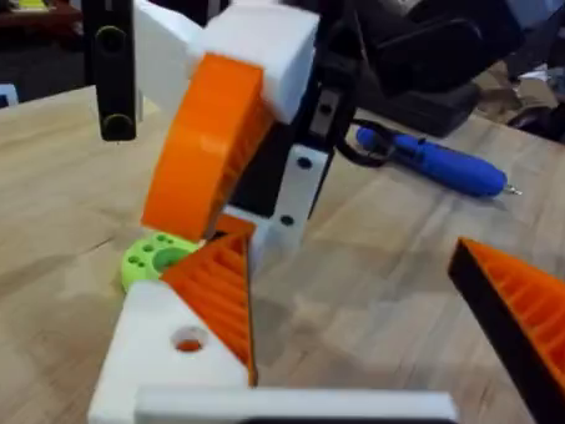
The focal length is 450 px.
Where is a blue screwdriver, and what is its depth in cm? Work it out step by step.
Position in the image: (460, 170)
Edges: (356, 135), (520, 192)
Size in pixels = √((520 − 356)² + (192 − 135)²) = 174 px
True size ≈ 24.0 cm
Depth = focal length × true size / size in pixels = 450 × 24.0 / 174 = 62.1 cm
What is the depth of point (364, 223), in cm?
51.4
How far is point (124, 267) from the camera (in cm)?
37.8
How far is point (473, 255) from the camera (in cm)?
15.4
